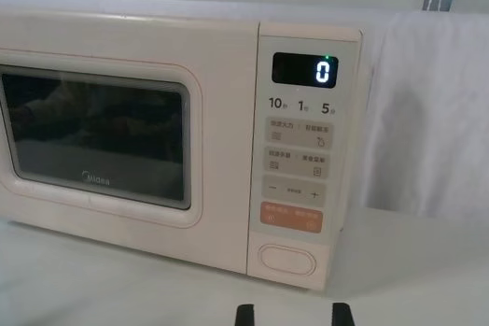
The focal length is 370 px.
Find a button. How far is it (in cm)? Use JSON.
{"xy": [281, 258], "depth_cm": 36.1}
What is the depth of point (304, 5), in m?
0.64
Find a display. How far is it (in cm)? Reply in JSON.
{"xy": [306, 70], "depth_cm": 29.2}
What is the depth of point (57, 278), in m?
0.37
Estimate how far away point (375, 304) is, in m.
0.37
